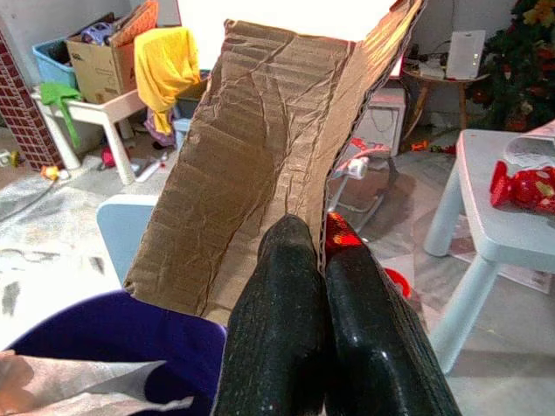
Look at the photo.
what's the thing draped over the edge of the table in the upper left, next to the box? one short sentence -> it's a yellow cloth.
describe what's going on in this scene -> a black two-fingered gripper is holding up a torn, creased piece of brown material over a cluttered room with a shiny floor. there's a dark blue bin at the lower left, and pale tables on both sides with assorted stuff on them. more odds and ends are scattered on the floor in the background.
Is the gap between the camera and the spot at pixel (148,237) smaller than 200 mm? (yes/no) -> Yes
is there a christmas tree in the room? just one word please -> yes
